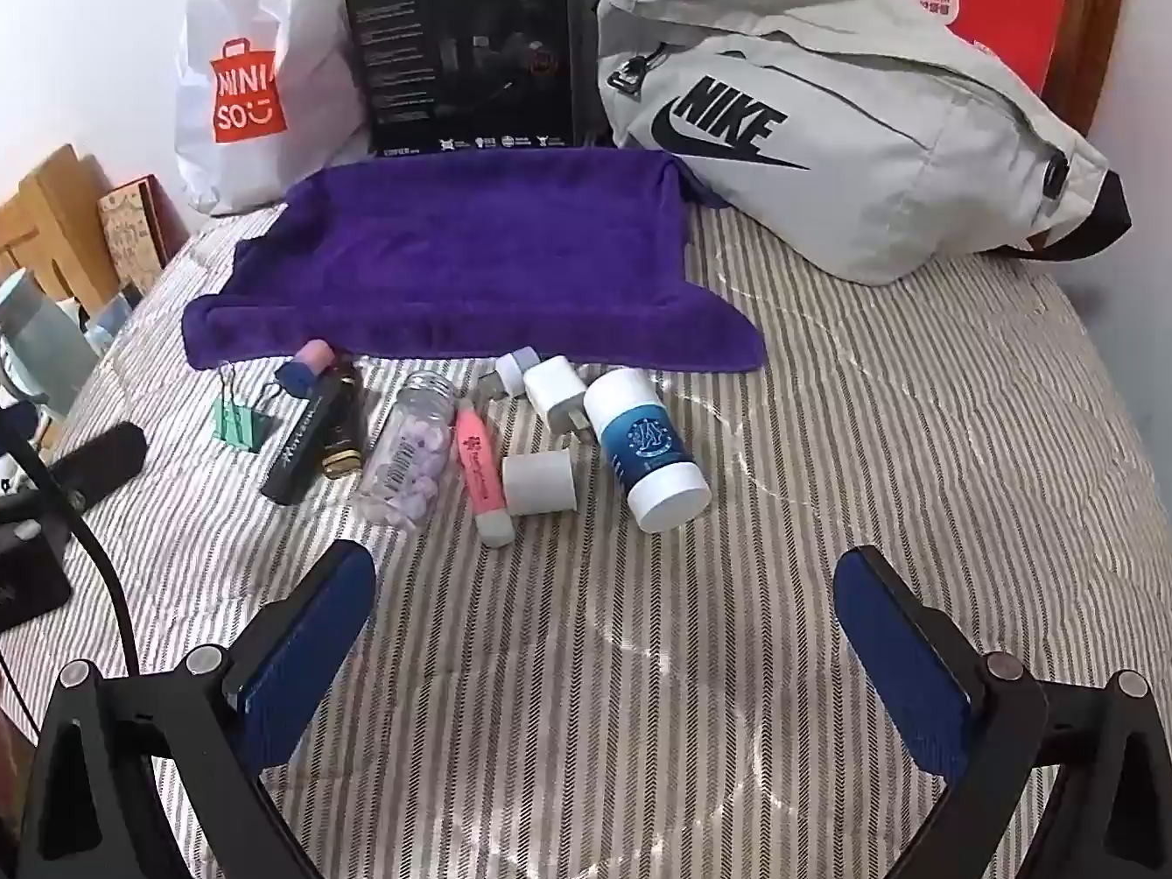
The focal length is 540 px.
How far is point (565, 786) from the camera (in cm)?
17.1
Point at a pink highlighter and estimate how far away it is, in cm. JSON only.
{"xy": [470, 433], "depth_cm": 27.0}
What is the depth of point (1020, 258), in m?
0.39
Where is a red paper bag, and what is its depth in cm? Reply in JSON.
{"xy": [990, 7], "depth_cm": 29.9}
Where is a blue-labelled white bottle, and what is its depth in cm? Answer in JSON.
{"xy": [664, 485], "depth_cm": 22.4}
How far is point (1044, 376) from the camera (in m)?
0.30
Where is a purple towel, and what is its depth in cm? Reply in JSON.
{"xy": [465, 252], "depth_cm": 38.2}
